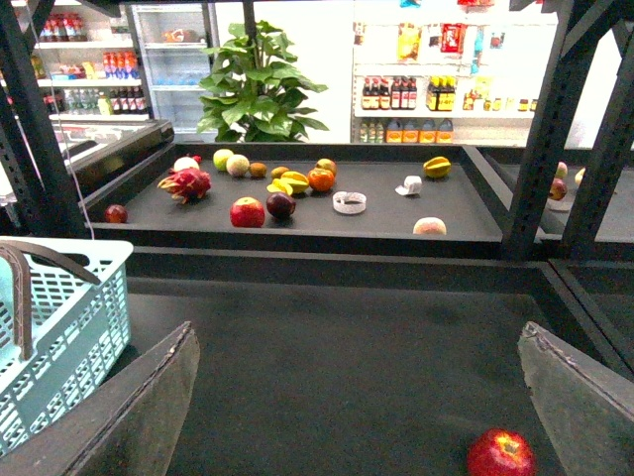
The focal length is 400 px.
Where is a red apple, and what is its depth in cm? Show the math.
Pixel: (499, 453)
Edge pixels: (468, 452), (532, 452)
Span in the image = 532 - 468 = 64 px
Actual span ≈ 7.1 cm
Distance = focal length × actual span / span in the image = 400 × 7.1 / 64 = 44.4 cm
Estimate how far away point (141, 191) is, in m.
1.260
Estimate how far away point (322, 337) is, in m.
0.704
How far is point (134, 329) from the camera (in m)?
0.727
